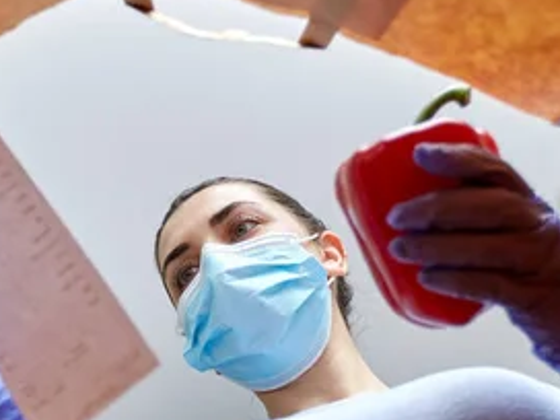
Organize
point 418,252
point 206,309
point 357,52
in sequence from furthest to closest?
point 357,52 > point 206,309 > point 418,252

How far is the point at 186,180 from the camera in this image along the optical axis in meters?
1.63

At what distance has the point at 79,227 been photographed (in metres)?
1.57

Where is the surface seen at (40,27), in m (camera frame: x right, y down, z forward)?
(-0.30, -0.22, 1.38)

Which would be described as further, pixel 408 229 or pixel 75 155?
pixel 75 155

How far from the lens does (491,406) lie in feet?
3.27

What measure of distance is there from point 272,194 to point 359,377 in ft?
0.90

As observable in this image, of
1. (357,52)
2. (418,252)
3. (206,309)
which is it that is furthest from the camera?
(357,52)

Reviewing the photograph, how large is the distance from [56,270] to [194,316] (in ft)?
1.18

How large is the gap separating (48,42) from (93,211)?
276mm

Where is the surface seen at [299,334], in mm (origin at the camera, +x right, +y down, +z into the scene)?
(22, 144, 1310)

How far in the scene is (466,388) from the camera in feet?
3.39

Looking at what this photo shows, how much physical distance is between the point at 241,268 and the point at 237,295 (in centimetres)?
3

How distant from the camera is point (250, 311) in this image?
1262 mm

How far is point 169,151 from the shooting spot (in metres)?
1.63

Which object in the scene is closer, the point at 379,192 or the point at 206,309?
the point at 379,192

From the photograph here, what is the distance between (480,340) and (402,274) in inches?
32.1

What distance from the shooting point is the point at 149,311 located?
158 cm

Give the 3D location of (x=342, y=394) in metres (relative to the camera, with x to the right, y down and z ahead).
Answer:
(0.08, 0.23, 1.39)

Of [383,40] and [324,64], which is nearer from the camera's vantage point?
[383,40]

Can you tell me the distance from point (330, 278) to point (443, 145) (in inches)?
23.2

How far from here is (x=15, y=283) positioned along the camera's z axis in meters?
0.92

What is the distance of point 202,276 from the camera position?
1.25m
